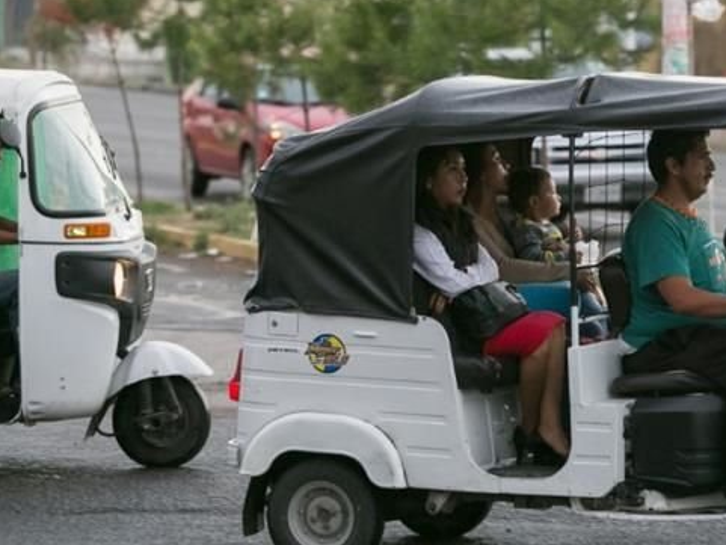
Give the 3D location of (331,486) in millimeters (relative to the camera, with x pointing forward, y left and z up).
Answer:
(9714, 120, -817)

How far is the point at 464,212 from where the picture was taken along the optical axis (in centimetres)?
998

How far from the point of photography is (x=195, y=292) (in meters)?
21.0

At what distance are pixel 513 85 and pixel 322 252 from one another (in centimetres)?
99

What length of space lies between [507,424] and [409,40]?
13.9 m

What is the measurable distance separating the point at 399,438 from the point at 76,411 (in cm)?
306

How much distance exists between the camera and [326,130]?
9899 millimetres

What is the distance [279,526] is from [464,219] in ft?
4.59

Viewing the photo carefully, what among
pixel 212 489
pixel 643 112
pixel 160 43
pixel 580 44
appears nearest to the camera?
pixel 643 112

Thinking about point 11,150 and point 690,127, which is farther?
point 11,150

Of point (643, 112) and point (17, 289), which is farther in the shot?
point (17, 289)

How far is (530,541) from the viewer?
34.3 feet

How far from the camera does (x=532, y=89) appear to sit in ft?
30.8

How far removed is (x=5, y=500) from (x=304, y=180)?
266 centimetres

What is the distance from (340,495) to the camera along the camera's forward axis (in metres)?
9.69

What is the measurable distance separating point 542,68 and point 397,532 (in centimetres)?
1258

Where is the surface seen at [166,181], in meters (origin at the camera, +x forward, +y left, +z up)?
(34.73, 2.68, 1.24)

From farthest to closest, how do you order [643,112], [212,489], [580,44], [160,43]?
[160,43]
[580,44]
[212,489]
[643,112]

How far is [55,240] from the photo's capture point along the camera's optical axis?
480 inches

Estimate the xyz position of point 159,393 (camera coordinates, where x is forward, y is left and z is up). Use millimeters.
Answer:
(12525, 1000, -592)

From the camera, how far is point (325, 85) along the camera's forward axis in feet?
79.5

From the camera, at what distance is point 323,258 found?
9779 mm

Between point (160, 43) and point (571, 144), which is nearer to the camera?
point (571, 144)
